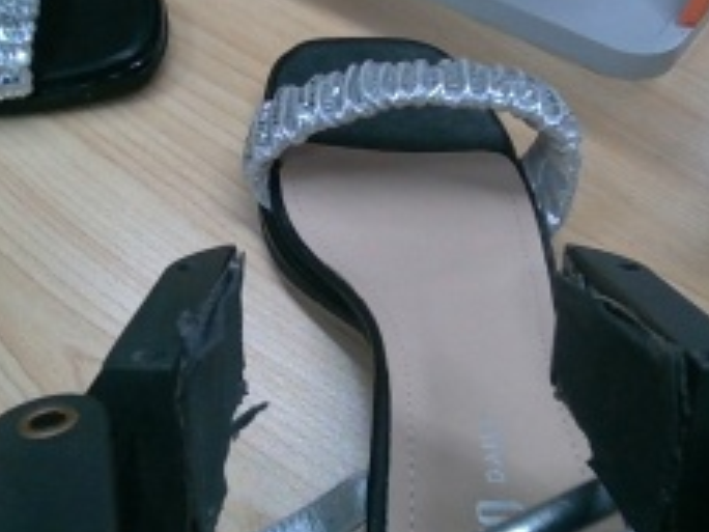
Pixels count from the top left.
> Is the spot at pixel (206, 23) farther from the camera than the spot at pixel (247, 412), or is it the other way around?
The spot at pixel (206, 23).
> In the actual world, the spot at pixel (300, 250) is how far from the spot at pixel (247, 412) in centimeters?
Approximately 4.8 cm.
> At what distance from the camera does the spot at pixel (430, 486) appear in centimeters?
Approximately 14.5 cm.
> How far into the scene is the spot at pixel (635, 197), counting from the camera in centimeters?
Approximately 23.1 cm.
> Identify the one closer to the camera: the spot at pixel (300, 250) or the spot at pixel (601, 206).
The spot at pixel (300, 250).
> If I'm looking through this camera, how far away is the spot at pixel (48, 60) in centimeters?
Approximately 24.5 cm.
